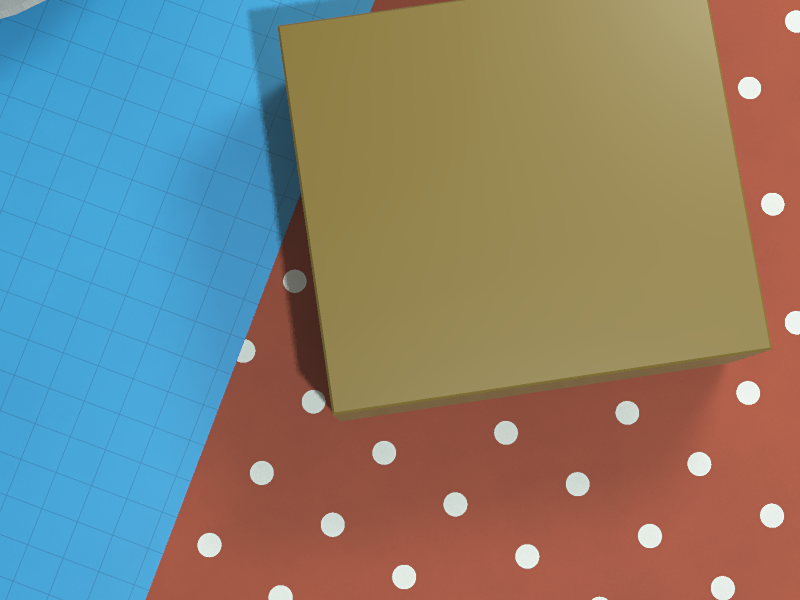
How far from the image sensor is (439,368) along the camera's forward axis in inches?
19.02

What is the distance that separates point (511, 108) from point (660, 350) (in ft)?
0.33

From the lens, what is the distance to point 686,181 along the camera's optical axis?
492mm

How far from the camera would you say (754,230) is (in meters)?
0.56

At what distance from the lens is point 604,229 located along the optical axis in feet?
1.61

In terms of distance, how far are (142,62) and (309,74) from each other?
0.337ft

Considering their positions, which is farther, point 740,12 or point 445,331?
point 740,12

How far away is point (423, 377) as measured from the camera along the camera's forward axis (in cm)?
48.3

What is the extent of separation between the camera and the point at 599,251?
19.23 inches

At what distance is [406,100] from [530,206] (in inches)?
2.32

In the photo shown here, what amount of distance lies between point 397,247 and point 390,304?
0.81 inches

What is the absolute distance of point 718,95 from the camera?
495 mm

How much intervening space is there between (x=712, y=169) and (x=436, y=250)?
0.339ft

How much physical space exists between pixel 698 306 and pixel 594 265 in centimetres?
3.9

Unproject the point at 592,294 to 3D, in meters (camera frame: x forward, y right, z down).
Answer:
(0.487, 0.068, -0.002)

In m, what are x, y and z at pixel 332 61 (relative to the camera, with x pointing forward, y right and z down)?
(0.497, -0.024, -0.086)

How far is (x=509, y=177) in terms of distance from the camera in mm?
492

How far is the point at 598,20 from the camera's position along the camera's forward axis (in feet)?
1.64

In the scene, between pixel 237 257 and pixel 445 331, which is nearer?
pixel 445 331

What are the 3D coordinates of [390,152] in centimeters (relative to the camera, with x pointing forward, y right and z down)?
(49.3, -0.3, -5.3)
